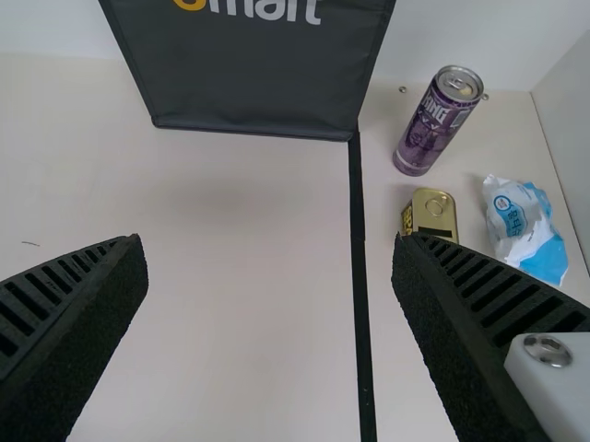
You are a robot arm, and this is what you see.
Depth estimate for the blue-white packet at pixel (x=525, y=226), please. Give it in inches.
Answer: 17.1 inches
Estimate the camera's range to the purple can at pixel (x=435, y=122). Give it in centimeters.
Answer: 42.1 centimeters
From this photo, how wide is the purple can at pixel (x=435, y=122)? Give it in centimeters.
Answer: 5.7 centimeters
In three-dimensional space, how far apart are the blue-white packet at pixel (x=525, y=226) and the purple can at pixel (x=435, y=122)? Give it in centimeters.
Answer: 16.7 centimeters
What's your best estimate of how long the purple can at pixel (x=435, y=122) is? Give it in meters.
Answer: 0.155 meters
